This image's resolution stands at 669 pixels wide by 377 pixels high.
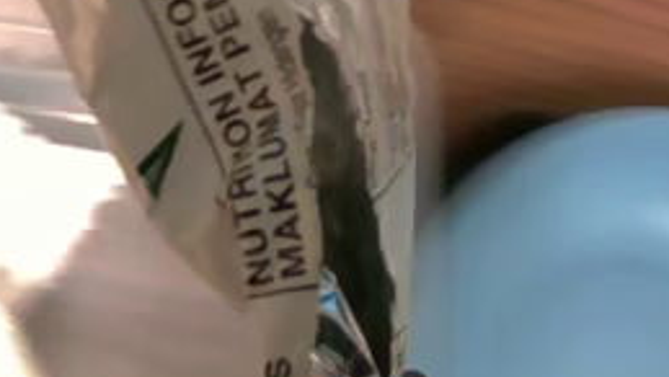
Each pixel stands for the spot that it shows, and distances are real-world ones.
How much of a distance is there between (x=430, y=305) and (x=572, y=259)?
0.06 metres

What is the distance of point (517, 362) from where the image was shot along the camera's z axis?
0.29 meters

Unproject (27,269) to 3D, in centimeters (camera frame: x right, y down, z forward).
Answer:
(-9.6, 2.5, 27.0)

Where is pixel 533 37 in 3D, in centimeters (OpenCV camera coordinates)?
(7.7, -5.9, 32.0)

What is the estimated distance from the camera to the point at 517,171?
256mm

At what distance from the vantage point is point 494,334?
0.929 feet

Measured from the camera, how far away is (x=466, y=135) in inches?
12.12

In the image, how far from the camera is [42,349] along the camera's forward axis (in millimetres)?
267

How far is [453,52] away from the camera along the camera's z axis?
0.31 meters

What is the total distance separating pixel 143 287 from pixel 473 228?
107 mm

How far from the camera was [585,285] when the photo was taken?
0.30m

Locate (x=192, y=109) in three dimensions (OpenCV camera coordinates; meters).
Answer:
(-0.013, -0.007, 0.077)

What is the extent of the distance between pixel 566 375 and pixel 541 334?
0.02 meters

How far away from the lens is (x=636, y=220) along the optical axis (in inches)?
11.60

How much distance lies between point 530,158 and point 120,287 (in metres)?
0.14

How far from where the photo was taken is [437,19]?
0.32 m
